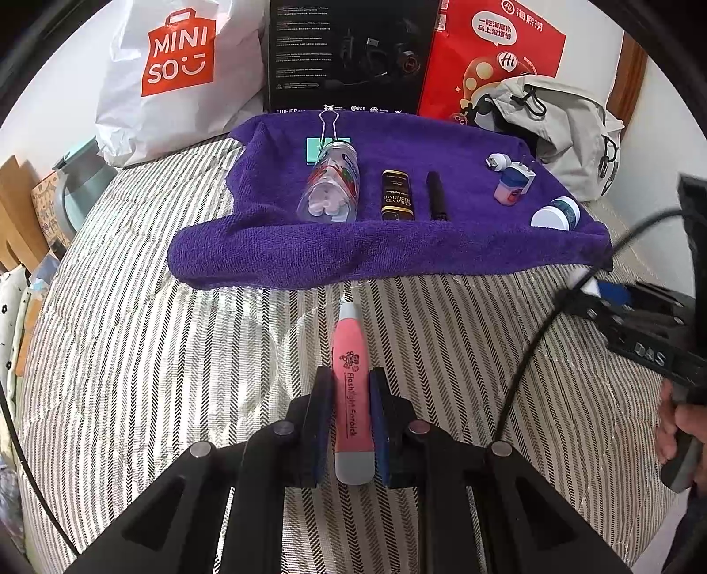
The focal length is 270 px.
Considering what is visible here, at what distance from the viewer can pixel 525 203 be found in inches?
9.17

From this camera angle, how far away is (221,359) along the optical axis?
0.13 m

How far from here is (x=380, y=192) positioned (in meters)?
0.21

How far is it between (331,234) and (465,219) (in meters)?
0.13

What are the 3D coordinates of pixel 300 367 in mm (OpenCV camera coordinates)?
(-24, 30, 129)

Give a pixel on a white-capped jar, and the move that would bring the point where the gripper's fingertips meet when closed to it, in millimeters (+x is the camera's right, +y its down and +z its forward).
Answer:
(556, 214), offset (176, -113, 41)

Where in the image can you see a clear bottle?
(332, 188)

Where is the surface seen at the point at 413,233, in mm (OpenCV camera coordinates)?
(34, -39, 138)

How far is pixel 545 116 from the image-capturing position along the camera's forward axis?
21.3cm

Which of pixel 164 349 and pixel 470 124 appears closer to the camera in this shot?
pixel 164 349

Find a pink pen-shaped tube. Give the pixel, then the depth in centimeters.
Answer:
[351, 389], 11.3 centimeters

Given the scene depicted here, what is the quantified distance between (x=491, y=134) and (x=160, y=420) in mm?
438

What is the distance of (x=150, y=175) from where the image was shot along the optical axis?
0.23 m

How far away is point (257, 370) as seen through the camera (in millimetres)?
127

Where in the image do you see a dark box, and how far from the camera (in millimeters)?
(397, 195), 189 millimeters

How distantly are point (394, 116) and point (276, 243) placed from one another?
24.3 centimetres

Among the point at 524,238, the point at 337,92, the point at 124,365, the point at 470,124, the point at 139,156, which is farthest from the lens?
the point at 470,124

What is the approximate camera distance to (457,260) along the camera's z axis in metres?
0.16

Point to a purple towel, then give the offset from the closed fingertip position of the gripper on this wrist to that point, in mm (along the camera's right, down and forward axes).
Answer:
[309,252], offset (-19, -61, -2)

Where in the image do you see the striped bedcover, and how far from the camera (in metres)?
(133,375), 0.114 metres

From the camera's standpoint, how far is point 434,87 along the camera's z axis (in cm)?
27.0

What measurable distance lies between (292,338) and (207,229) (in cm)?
7.1
